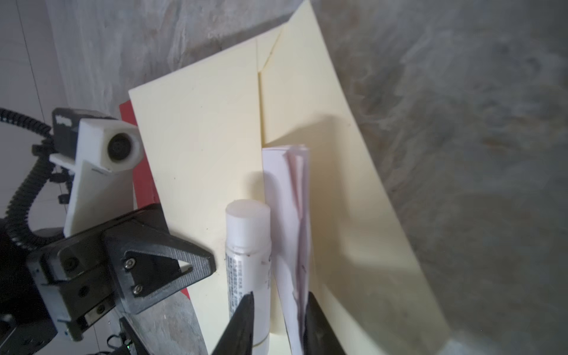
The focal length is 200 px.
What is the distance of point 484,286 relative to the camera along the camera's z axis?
0.240ft

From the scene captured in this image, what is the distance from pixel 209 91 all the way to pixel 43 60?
706 millimetres

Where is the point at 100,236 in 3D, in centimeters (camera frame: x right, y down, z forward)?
(-12.5, 3.1, 14.3)

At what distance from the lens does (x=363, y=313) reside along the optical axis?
0.327 ft

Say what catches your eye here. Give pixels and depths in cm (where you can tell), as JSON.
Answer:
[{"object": "envelope", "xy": [199, 138], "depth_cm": 12.5}, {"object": "letter", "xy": [289, 214]}, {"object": "glue stick", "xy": [247, 233]}]

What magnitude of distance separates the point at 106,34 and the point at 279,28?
0.289 metres

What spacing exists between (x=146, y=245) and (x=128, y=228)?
2.1cm

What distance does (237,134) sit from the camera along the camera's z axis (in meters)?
0.116

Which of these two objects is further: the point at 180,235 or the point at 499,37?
the point at 180,235

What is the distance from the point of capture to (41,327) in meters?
0.139

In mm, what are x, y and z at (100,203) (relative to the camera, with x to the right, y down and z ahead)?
(-136, 9, 156)

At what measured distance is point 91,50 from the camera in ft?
1.000

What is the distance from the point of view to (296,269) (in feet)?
0.260

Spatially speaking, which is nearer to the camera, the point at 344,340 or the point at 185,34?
the point at 344,340

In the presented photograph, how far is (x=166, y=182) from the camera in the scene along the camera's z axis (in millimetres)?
141

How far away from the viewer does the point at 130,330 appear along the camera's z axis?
45.6cm

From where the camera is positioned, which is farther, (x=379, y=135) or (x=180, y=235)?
(x=180, y=235)

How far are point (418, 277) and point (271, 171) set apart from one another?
7.8 centimetres
